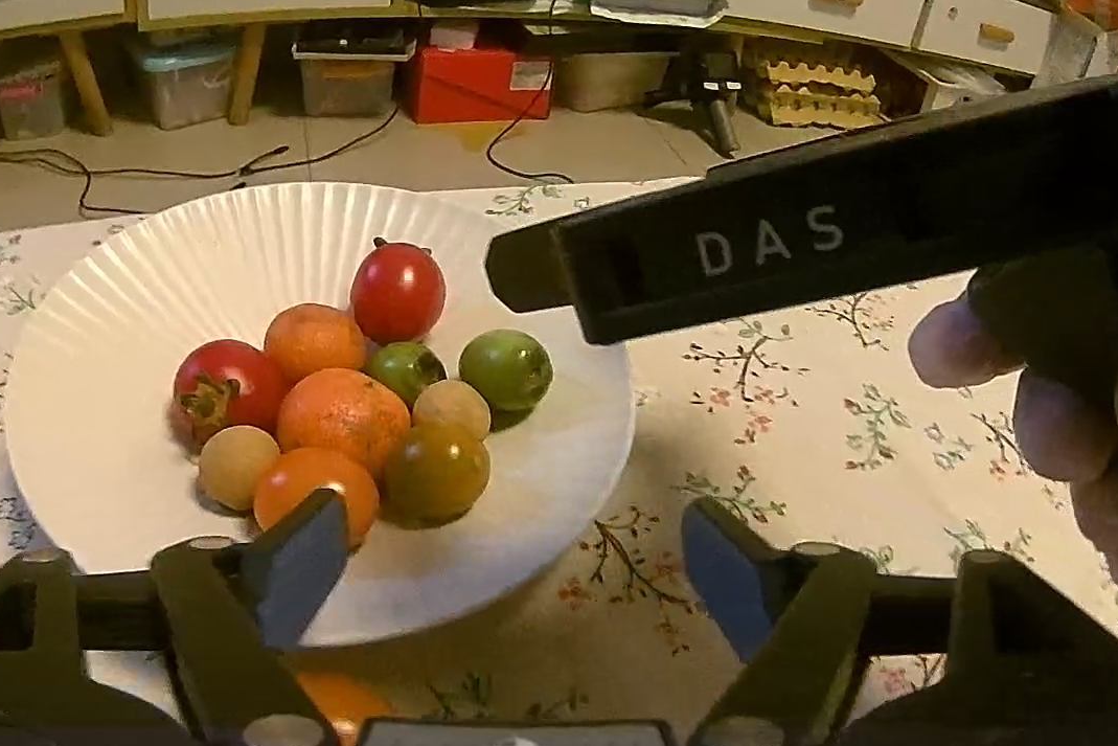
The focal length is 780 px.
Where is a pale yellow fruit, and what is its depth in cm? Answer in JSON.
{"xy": [233, 461], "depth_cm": 21.6}
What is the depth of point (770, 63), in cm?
133.5
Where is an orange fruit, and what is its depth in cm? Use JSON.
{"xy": [338, 409], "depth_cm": 23.2}
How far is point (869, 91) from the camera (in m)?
1.425
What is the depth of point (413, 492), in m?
0.222
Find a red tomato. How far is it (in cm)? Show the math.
Position in the image: (395, 287)
Edges: (353, 285), (443, 303)
Apparent span = √((443 - 353)² + (303 - 285)²) = 92 px
Actual span ≈ 3.4 cm
Depth = focal length · actual span / apparent span = 780 · 3.4 / 92 = 28.8 cm
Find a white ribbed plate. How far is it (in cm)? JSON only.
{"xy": [99, 466], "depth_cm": 21.5}
